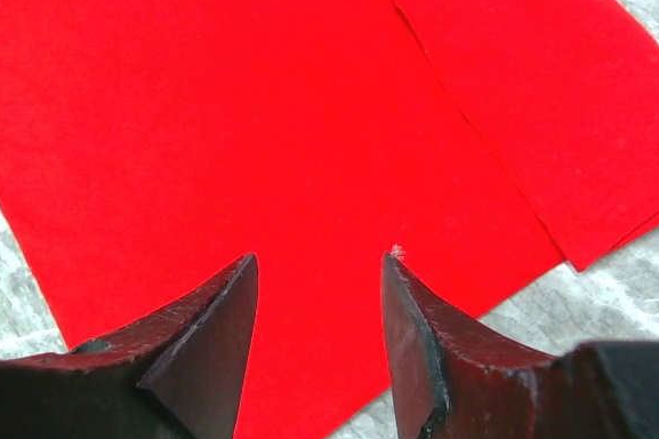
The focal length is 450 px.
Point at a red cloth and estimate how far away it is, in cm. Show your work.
Position in the image: (181, 105)
Opposite edges: (32, 269), (394, 11)
Size in pixels = √((394 - 32)² + (269 - 11)²) = 445 px
Physical size ≈ 28.4 cm
Depth = focal length · physical size / size in pixels = 450 · 28.4 / 445 = 28.7 cm
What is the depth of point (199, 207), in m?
0.28
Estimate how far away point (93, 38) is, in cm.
30.4
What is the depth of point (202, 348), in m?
0.09
